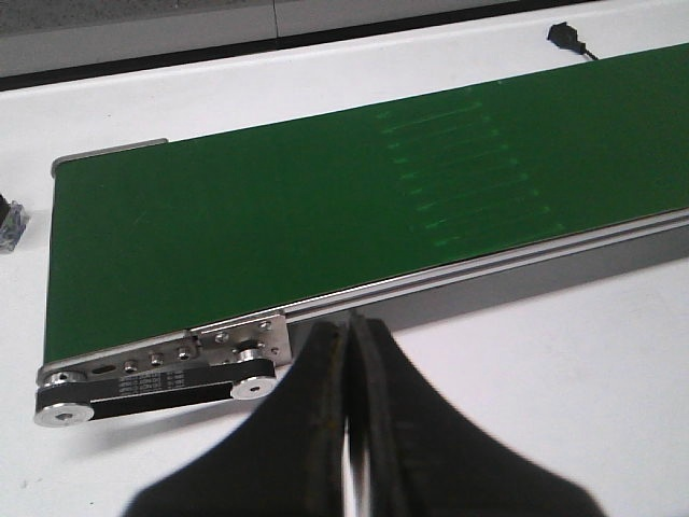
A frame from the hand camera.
distance from camera to the small black plug near [567, 36] (centimeters)?
=> 55.0
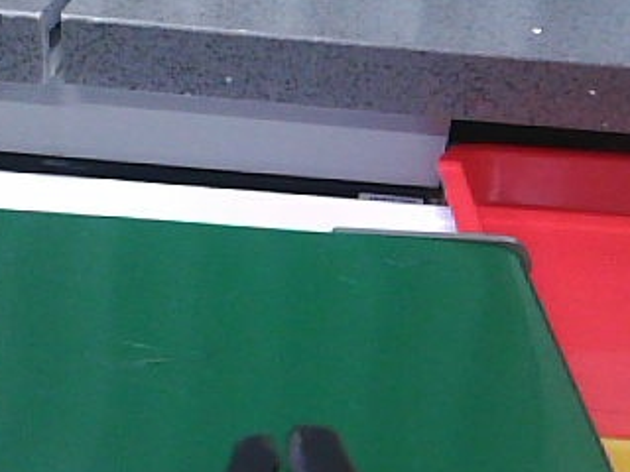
distance from camera to the spot at [410, 46] (centimeters)?
=> 51.4
